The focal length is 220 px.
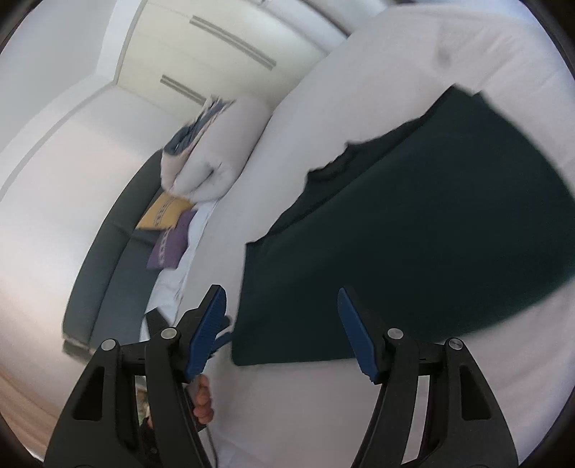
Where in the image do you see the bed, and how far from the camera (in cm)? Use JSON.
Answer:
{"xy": [359, 407], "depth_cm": 16.0}

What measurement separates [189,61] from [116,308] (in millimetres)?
2749

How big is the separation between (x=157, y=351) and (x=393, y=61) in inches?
22.50

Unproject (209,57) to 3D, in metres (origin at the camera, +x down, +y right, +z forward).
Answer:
(-2.131, -0.890, 1.854)

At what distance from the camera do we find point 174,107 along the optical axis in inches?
97.32

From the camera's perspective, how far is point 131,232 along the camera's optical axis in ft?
5.29

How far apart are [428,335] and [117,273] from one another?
6.615 ft

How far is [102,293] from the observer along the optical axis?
135.0cm

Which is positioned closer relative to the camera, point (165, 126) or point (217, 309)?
point (217, 309)

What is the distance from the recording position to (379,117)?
297 mm

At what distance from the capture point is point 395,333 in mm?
76

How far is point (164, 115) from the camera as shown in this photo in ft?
8.19

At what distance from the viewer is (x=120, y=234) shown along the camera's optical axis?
62.09 inches

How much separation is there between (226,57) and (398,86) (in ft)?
8.49

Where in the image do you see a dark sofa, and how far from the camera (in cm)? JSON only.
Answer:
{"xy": [119, 252], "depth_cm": 153.3}

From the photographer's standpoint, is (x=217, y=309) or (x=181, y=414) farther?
(x=217, y=309)

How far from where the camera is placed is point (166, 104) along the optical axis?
2406 millimetres

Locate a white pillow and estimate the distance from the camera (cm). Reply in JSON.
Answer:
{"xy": [223, 151], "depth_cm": 109.5}

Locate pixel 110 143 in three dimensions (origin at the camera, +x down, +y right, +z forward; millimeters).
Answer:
(-1162, -2100, 1884)
